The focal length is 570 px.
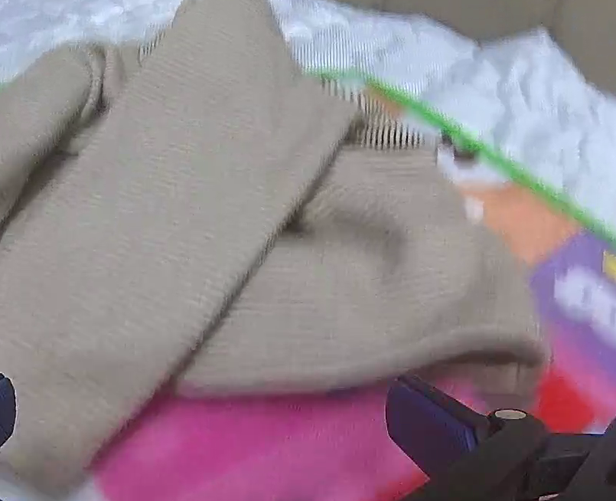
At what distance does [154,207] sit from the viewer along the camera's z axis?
24.7cm

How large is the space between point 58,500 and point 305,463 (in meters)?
0.09

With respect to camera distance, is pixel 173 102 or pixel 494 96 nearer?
pixel 173 102

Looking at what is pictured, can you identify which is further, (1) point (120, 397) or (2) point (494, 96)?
(2) point (494, 96)

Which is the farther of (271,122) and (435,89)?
(435,89)

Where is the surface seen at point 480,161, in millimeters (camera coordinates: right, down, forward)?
(115, -57, 359)

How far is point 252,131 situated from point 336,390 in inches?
5.62

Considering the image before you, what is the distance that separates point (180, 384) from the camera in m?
0.21

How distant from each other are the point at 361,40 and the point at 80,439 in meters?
0.45

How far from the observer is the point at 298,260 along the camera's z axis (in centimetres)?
24.7

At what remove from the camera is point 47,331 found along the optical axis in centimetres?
19.4

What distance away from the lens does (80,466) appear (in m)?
0.18

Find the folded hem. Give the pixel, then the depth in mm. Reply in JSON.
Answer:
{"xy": [344, 372], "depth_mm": 204}

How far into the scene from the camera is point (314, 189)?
0.906ft

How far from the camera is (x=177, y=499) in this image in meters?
0.18

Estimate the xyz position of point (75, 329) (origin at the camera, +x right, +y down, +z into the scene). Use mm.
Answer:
(-85, 29, 196)

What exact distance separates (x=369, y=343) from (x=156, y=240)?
0.10 metres

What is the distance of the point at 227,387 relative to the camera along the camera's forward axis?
20.9 cm
